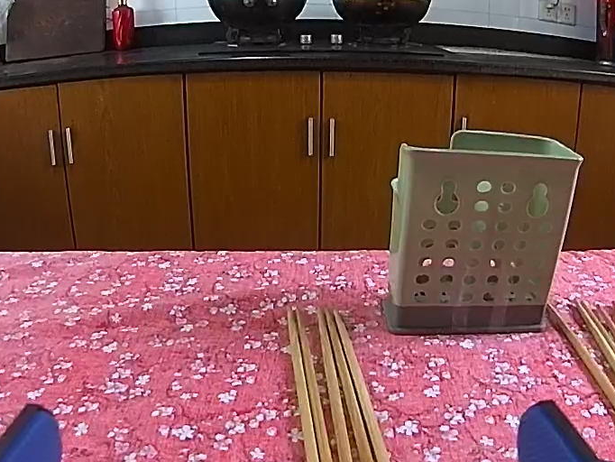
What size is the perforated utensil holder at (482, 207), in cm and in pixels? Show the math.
Real span ≈ 15.3 cm
Edges: (475, 331), (489, 132)
Span in pixels = √((489 − 475)² + (331 − 132)²) = 199 px
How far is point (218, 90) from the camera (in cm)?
147.0
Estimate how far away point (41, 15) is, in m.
1.82
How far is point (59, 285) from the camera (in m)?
0.47
